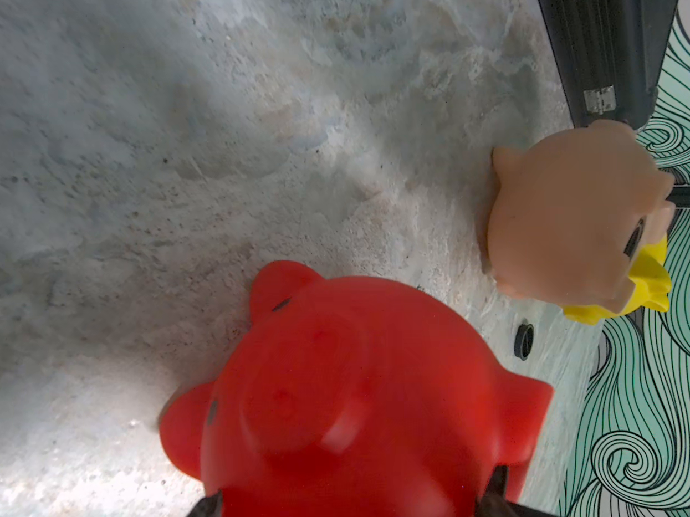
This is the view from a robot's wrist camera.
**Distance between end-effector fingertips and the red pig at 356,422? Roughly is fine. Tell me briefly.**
0.02 m, roughly.

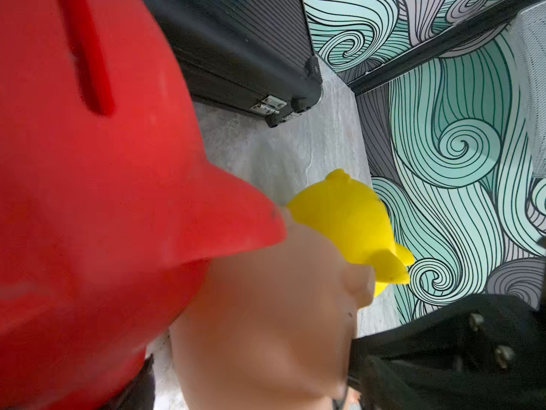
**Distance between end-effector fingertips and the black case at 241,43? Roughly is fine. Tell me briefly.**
0.17 m, roughly.

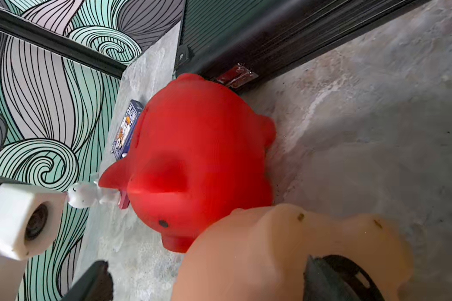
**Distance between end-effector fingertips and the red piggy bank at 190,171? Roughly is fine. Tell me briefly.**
0.09 m, roughly.

